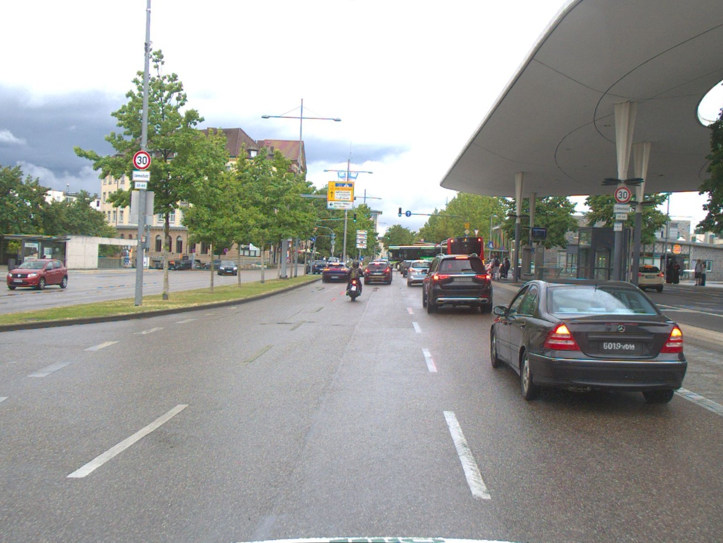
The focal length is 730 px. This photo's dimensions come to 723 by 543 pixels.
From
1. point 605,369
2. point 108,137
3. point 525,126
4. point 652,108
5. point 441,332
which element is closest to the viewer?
point 605,369

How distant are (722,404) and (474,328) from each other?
31.6 feet

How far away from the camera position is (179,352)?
41.8ft

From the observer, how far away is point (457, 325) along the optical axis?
61.9ft

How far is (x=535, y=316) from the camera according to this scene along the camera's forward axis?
8542 millimetres

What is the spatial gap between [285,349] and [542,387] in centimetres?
666

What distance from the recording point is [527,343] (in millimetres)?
7751

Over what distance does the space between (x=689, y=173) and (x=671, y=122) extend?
1530cm

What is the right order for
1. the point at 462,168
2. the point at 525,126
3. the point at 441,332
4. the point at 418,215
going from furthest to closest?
1. the point at 418,215
2. the point at 462,168
3. the point at 525,126
4. the point at 441,332

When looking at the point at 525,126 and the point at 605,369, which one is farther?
the point at 525,126

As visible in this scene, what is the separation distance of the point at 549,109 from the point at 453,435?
25087 millimetres

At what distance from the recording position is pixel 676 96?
2717cm

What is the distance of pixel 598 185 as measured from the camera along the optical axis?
54.0m

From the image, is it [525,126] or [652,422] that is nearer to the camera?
[652,422]

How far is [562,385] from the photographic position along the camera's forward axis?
304 inches

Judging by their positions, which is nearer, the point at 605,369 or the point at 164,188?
the point at 605,369

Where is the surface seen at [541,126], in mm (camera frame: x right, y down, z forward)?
(8135, -6262, 33141)

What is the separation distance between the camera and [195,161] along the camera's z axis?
81.7 feet

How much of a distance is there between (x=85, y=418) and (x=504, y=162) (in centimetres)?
3977

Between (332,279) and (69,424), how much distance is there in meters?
43.5

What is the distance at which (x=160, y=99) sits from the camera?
25.5 m

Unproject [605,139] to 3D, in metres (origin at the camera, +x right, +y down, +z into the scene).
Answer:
(11.68, -6.02, 35.04)

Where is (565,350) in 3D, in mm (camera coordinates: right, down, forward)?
(2135, 789, 7687)
